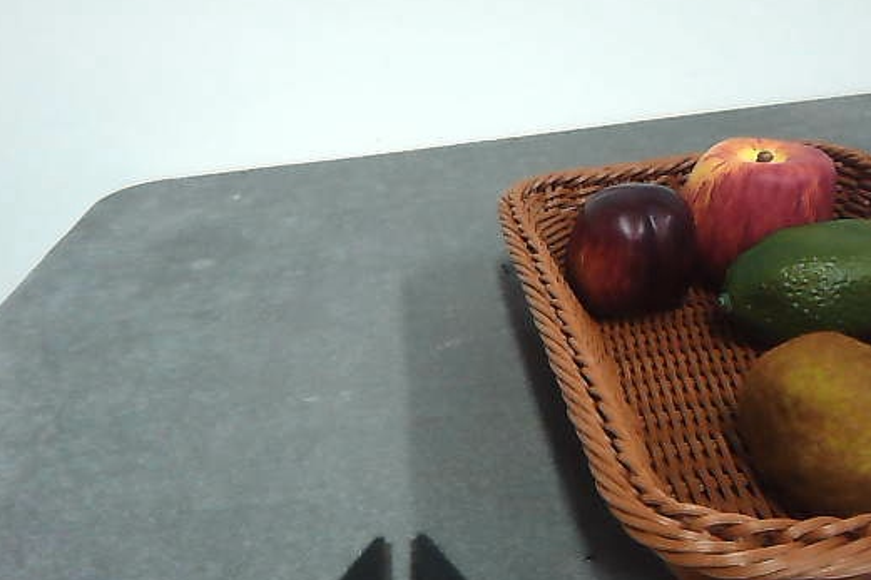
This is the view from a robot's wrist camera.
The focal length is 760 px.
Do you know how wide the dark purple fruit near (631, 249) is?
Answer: 6.0 centimetres
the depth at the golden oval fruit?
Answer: 24.2 centimetres
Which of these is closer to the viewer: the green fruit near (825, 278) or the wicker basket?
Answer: the wicker basket
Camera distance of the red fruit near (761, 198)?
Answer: 35.2 centimetres
